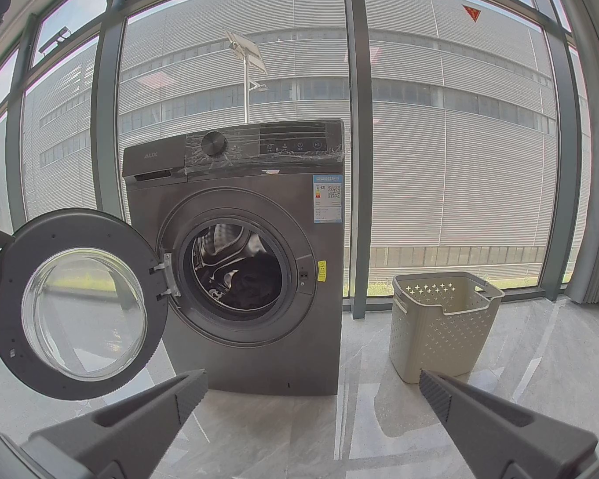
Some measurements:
From the camera, how far is the point at (x=197, y=311)? Reply in plain English.
About 62.4 cm.
Please identify which of the point at (x=150, y=380) and the point at (x=357, y=82) is nearest the camera. Reply in plain English.
Closer: the point at (x=150, y=380)
Camera-to-point at (x=230, y=149) range? Reply in plain English.
Roughly 49.7 cm.
For the log: distance between the point at (x=350, y=233) and the point at (x=150, y=380)? Reply in plain English.
The distance is about 111.2 cm.
Checking: how far is the point at (x=136, y=166) from the point at (x=357, y=82)? Reply in plain English.
Roughly 91.3 cm.
From where the camera stands, is the point at (x=325, y=464) or the point at (x=350, y=233) closer? Reply in plain English.
The point at (x=325, y=464) is closer.
